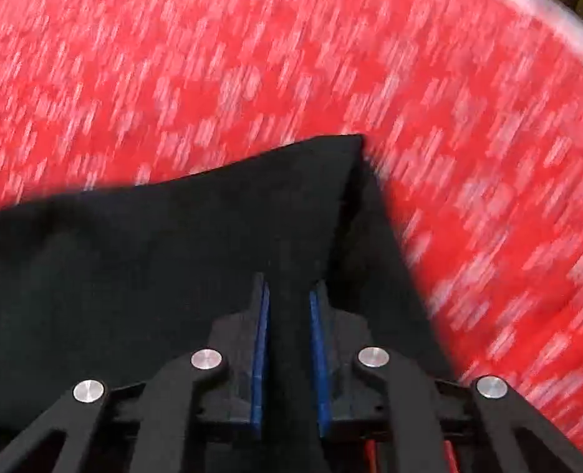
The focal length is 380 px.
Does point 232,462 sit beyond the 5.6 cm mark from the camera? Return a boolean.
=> True
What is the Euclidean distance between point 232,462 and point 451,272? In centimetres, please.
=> About 12.7 cm
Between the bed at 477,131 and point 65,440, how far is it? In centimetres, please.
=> About 25.1 cm
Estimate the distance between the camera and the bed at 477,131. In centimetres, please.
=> About 21.8 cm
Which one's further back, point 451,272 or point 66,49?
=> Point 66,49
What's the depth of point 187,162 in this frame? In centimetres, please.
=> About 23.1 cm
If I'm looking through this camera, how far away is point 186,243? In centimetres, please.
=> About 17.6 cm
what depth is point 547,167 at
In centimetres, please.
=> About 19.7 cm
